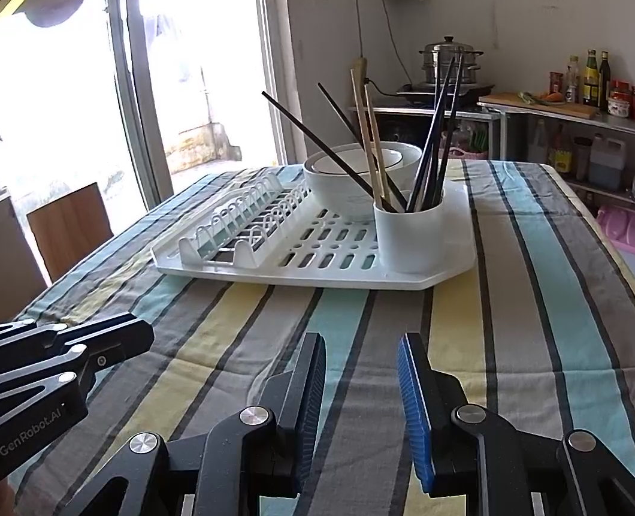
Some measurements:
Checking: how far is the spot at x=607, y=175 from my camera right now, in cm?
115.2 cm
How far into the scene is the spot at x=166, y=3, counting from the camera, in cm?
241.0 cm
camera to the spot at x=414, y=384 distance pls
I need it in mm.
92 mm
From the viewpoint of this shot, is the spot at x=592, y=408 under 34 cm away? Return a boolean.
true
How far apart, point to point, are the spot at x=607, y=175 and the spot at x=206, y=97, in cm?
295.2 cm
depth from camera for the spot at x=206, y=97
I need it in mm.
2871 mm
